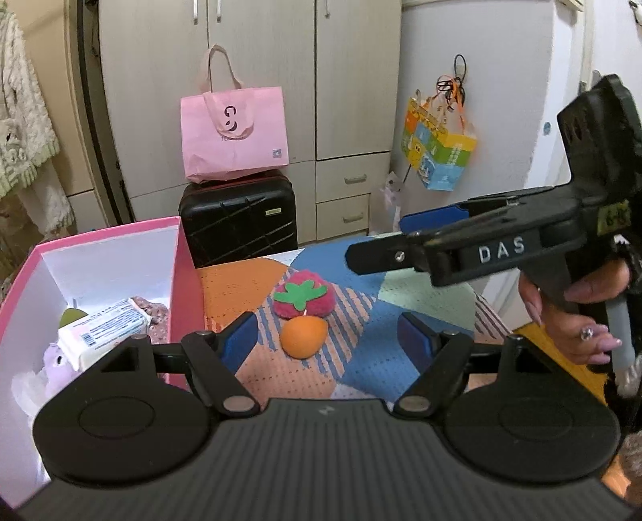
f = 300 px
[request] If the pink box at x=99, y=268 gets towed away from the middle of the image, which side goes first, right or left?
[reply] Left.
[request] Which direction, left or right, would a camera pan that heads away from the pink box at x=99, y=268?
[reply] Right.
